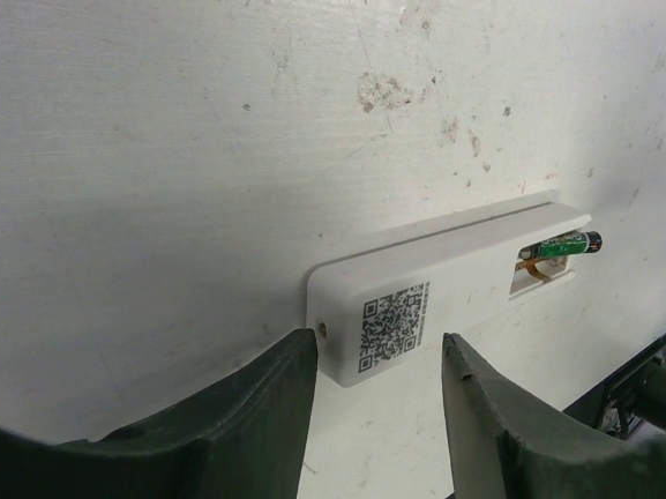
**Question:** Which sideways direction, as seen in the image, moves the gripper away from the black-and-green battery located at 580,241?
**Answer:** left

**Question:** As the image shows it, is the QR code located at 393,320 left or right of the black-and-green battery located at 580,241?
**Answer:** left

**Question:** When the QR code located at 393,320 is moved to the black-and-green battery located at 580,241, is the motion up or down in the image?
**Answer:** up

